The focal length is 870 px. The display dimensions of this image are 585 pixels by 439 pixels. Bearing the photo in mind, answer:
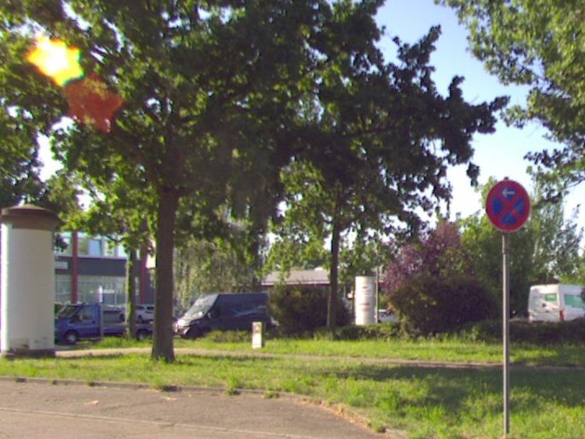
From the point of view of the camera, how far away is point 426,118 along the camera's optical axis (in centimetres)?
1833

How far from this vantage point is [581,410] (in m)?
10.5

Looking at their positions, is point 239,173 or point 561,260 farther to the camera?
point 561,260

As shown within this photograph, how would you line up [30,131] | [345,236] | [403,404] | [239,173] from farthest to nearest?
[345,236]
[30,131]
[239,173]
[403,404]

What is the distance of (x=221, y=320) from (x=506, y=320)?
90.1ft

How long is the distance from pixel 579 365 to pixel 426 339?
843cm

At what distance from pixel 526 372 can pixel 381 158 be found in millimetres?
8140

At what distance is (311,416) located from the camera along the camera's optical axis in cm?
1278

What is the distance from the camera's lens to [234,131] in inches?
670

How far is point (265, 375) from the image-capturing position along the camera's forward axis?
58.2ft

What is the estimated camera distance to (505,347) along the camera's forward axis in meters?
23.2

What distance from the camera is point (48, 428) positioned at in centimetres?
1218

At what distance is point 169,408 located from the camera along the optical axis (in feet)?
47.4

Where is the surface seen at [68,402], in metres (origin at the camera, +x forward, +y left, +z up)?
(15.44, 3.75, -3.07)

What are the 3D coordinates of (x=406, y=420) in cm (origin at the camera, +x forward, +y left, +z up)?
(1165, -156, -266)

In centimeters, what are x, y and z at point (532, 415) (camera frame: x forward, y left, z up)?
(1099, -315, -249)

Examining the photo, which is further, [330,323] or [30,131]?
[330,323]

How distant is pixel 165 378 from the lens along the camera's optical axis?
18.1 m

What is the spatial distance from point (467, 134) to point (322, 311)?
14.3m

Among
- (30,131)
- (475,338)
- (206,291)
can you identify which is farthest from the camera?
(206,291)

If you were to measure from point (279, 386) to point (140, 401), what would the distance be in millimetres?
2377

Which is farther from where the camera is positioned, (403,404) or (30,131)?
(30,131)

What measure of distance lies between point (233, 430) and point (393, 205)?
47.6ft
